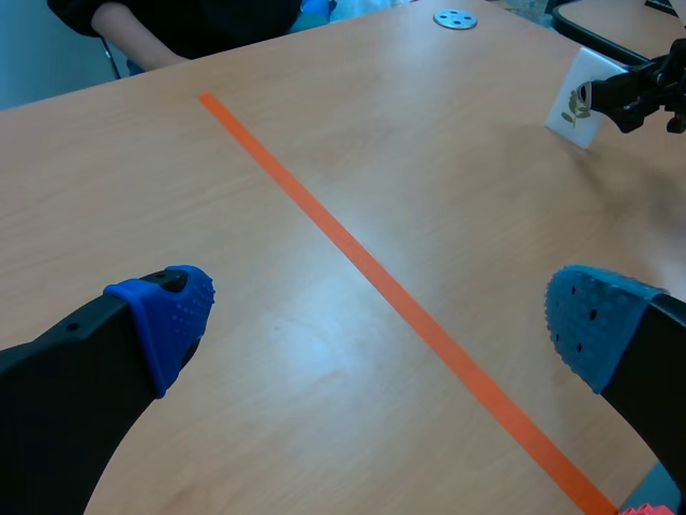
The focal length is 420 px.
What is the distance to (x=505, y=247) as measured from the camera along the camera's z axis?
39.1 cm

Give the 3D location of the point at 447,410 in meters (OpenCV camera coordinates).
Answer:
(0.072, 0.103, 0.300)

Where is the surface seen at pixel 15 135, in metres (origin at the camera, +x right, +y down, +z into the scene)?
(-0.359, -0.141, 0.453)

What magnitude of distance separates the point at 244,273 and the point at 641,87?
0.41 m

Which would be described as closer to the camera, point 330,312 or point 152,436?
point 152,436

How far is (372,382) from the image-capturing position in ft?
1.02

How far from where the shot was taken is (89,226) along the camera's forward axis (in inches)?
15.11

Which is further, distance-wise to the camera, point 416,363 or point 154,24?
point 154,24

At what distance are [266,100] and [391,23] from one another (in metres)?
0.27

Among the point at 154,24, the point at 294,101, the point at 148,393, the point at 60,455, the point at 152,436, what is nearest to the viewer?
the point at 60,455

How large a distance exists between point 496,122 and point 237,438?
1.446 ft

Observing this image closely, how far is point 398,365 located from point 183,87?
42.9cm

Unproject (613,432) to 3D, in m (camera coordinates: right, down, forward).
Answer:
(0.189, 0.119, 0.296)

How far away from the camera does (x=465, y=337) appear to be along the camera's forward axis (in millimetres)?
335

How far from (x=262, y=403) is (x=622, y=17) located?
0.94 metres

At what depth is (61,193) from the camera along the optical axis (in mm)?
406

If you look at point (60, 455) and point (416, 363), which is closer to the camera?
point (60, 455)

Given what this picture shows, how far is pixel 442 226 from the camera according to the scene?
40.2 centimetres

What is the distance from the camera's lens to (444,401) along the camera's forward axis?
304mm

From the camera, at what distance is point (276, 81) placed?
53.4cm

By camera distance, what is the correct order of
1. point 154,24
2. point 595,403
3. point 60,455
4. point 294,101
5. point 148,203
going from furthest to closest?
1. point 154,24
2. point 294,101
3. point 148,203
4. point 595,403
5. point 60,455

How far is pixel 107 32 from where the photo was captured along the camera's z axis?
72.8 cm

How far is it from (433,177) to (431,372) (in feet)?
0.71
